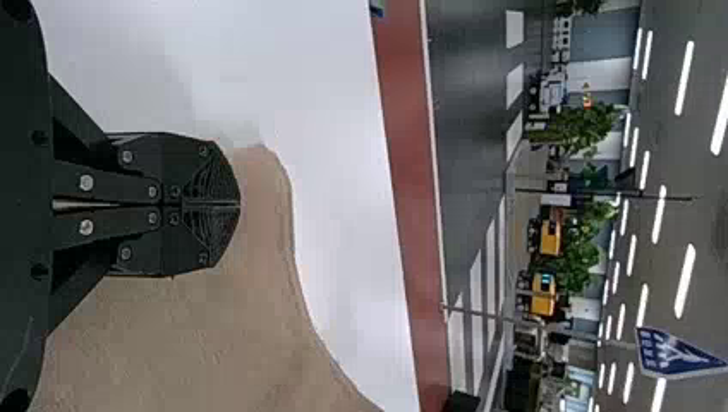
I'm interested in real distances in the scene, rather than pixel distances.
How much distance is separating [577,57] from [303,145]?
47.817 feet

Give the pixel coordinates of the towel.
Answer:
[196, 335]

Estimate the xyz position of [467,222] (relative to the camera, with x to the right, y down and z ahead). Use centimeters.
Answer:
(120.6, 20.9, 433.2)

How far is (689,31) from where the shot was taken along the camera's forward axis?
21.402 ft

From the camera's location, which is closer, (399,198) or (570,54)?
(399,198)

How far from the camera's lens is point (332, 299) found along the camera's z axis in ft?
1.251

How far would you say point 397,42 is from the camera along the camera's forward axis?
2.398 meters

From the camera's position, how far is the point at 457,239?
3.985 meters

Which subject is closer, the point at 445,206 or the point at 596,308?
the point at 445,206

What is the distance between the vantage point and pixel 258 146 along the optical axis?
279mm

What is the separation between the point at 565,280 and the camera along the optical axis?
932.5cm

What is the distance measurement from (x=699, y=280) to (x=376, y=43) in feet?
19.233

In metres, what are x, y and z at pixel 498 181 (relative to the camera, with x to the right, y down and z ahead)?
(2.109, -0.366, 5.824)

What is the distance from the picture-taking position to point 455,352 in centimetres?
421.8

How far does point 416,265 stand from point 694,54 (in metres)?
6.687

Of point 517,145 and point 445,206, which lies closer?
point 445,206

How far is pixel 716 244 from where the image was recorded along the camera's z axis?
15.424ft

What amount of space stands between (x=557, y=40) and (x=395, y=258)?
14.568 m
